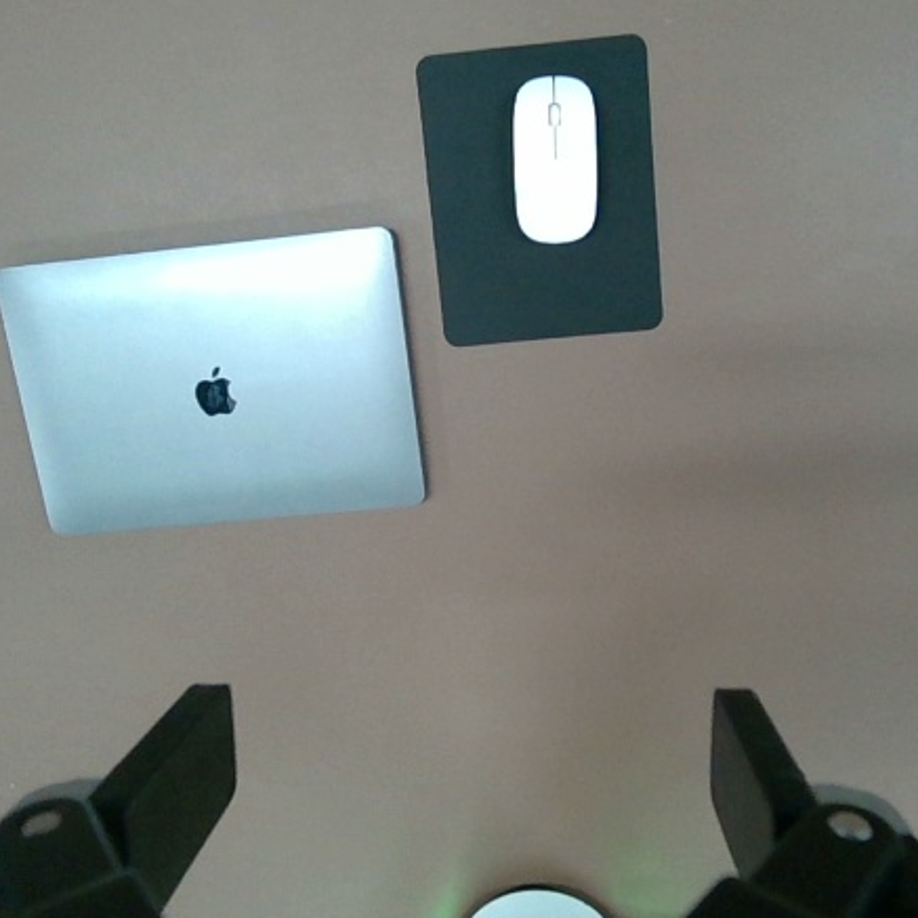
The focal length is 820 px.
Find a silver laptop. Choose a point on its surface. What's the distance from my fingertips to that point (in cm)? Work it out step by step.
Where the fingertips would meet: at (472, 730), depth ≈ 16.4 cm
Silver laptop: at (206, 383), depth ≈ 62.3 cm
Forward = object depth - fingertip depth = 62.3 - 16.4 = 45.9 cm
Right of the fingertips ≈ -23.2 cm
Down from the fingertips ≈ -9.3 cm
Distance = sqrt(forward^2 + right^2 + down^2) = sqrt(45.9^2 + (-23.2)^2 + (-9.3)^2) = 52.3 cm
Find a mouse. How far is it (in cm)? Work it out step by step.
Position in the image: (555, 103)
Edges: (555, 76), (555, 242)
Apparent size = 242 - 76 = 166 px
Actual size ≈ 11.3 cm
Distance from the camera = focal length * actual size / apparent size = 820 * 11.3 / 166 = 55.8 cm
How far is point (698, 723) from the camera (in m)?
0.68
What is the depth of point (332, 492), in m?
0.64
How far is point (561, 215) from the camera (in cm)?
58.6
